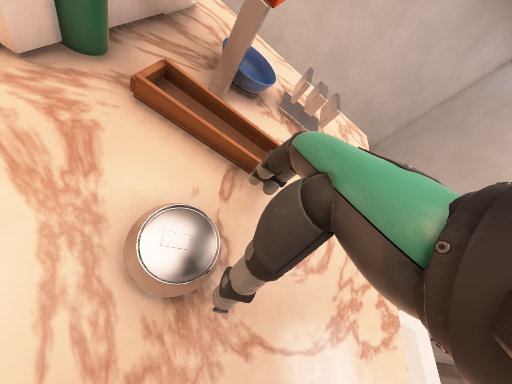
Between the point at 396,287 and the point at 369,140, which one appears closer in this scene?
the point at 396,287

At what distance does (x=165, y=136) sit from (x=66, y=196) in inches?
4.91

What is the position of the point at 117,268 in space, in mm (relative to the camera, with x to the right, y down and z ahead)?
(-123, 68, 172)

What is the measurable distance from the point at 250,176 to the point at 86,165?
6.79 inches

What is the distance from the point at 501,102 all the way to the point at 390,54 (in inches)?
51.64

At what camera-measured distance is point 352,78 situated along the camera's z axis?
2844 mm

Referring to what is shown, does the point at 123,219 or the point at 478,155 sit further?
the point at 478,155

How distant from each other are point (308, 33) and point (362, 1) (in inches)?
25.35

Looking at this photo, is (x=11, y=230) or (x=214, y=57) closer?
(x=11, y=230)

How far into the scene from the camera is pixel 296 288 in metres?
0.264

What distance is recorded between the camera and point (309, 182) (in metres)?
0.100

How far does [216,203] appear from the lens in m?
0.255

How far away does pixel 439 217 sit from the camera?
5.9cm

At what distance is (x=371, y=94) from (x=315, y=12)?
136.6cm

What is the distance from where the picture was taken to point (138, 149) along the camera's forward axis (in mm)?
230

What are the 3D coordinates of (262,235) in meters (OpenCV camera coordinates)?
(0.004, 0.025, 0.113)

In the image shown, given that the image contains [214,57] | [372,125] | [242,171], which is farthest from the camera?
[372,125]

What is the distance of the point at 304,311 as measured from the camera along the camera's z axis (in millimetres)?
255

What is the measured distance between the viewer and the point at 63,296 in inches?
5.81

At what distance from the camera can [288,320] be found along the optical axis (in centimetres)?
23.7

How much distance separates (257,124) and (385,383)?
45.7 centimetres

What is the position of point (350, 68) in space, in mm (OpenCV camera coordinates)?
(1350, -1765, 2761)

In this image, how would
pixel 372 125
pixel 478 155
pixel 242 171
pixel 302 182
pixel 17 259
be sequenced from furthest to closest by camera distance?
pixel 372 125 → pixel 478 155 → pixel 242 171 → pixel 17 259 → pixel 302 182
